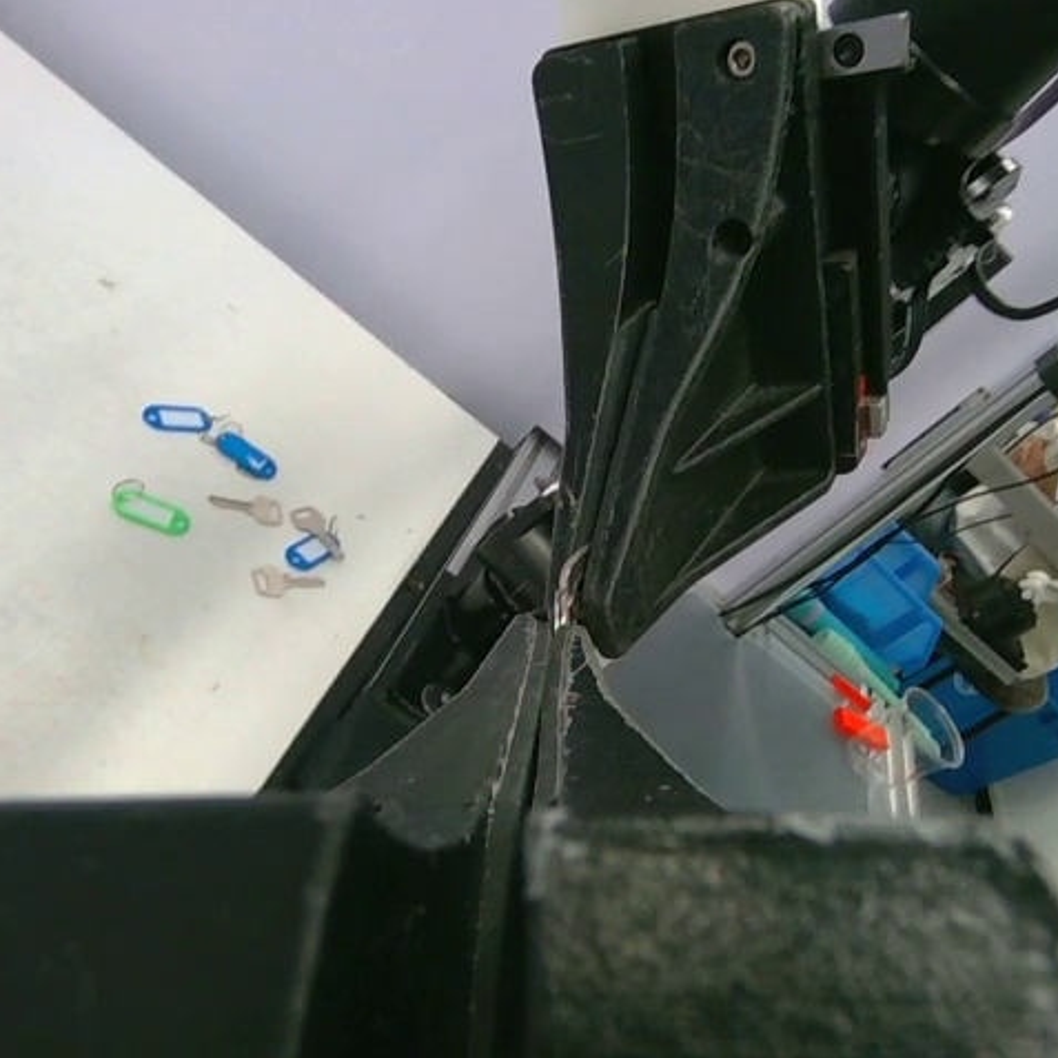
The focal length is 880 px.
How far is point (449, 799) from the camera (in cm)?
7.6
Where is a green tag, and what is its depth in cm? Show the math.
Location: (138, 506)
Edges: (113, 490), (190, 529)
Apparent size = sqrt((190 - 113)^2 + (529 - 490)^2) = 86 px
Real size: about 5.3 cm
Distance from the camera = focal length * real size / apparent size = 880 * 5.3 / 86 = 54.2 cm
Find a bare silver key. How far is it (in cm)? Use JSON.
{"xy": [307, 517], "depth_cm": 65.0}
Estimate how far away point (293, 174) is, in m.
0.83
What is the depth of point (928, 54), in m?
0.22
